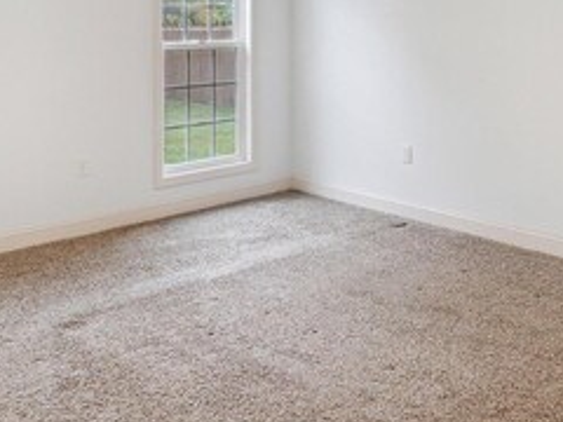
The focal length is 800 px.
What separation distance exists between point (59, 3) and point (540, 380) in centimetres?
337

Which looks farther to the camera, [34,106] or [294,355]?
[34,106]

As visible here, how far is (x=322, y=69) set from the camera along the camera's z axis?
229 inches

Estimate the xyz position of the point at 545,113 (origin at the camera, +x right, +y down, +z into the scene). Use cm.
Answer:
(151, -56, 451)

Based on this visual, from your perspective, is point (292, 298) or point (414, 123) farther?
point (414, 123)

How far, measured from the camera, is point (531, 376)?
307 cm

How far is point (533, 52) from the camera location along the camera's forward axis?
4.50 meters

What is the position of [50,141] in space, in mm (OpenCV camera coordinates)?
(-1389, -425, 4789)

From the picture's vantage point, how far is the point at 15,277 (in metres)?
4.22

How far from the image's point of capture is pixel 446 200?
16.8ft

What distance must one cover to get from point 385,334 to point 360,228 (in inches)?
67.2

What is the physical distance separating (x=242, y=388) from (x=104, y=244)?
6.73 ft

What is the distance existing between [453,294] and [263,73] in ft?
8.36

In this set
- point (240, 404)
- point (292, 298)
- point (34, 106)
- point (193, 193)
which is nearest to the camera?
point (240, 404)

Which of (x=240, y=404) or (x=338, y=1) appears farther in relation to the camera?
(x=338, y=1)

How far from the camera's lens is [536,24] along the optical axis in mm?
4459

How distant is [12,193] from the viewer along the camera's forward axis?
4.69 metres

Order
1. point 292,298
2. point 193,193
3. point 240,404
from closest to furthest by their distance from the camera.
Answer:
point 240,404 < point 292,298 < point 193,193

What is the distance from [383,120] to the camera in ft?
17.8

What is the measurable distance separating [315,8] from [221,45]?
76 centimetres

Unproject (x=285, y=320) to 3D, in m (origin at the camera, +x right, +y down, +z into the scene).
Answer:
(0.02, 0.48, 3.66)

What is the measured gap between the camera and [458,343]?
11.1ft

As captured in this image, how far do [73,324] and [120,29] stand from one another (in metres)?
2.15
